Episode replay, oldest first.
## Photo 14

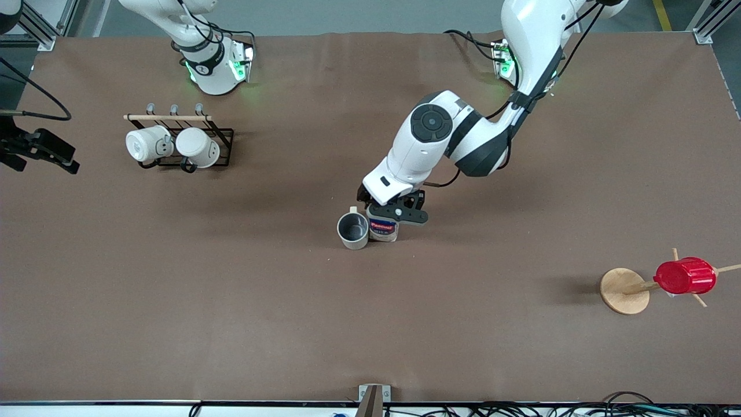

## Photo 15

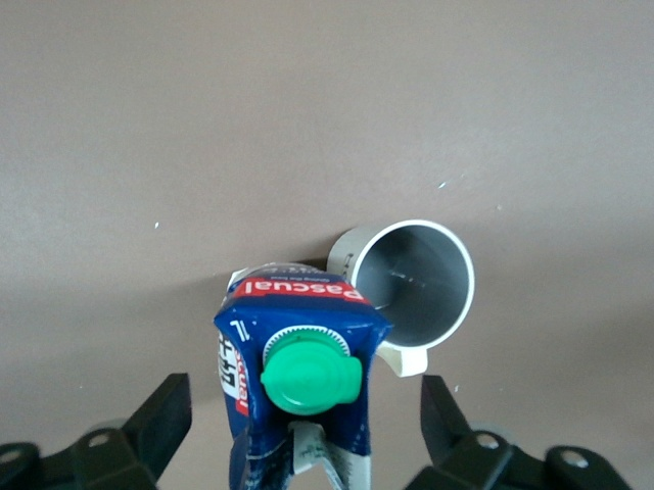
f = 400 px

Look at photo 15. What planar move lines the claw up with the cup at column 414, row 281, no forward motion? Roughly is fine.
right by 8 centimeters, up by 2 centimeters

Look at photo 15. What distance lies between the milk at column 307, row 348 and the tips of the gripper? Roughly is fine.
5 centimeters

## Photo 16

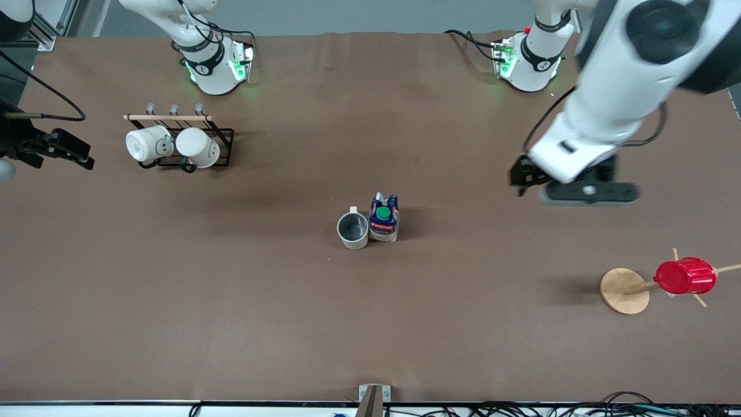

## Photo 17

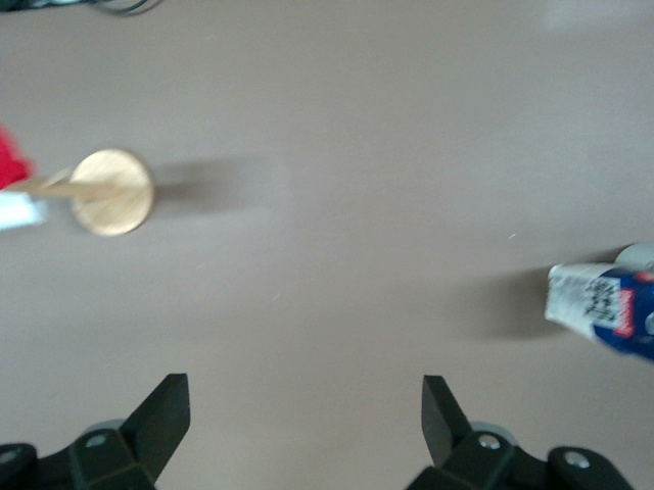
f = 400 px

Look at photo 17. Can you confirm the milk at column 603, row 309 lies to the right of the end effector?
yep

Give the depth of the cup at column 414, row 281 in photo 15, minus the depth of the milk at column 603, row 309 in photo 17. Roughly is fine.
-10 centimeters

